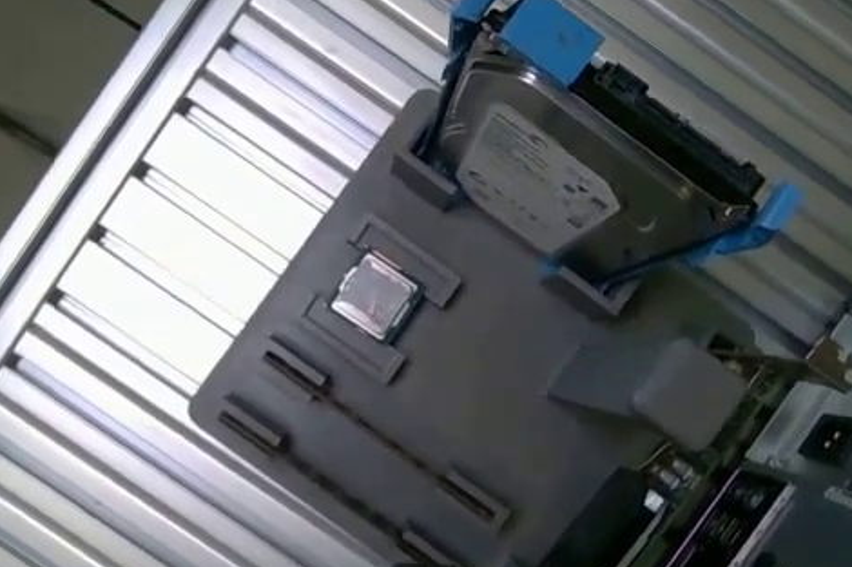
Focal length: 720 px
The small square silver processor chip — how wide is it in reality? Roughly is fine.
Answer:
0.04 m.
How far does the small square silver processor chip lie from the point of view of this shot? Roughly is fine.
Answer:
0.35 m.
